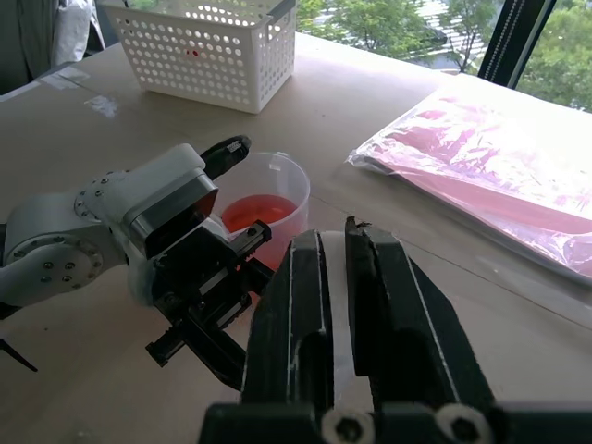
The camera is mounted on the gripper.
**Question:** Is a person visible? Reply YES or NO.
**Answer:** NO.

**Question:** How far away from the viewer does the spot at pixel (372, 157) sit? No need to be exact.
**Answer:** 19 inches.

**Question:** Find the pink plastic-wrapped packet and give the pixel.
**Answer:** (481, 175)

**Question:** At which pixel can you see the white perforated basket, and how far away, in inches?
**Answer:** (199, 47), 19 inches

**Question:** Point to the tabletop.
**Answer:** (388, 199)

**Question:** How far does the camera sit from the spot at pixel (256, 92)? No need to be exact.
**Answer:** 21 inches.

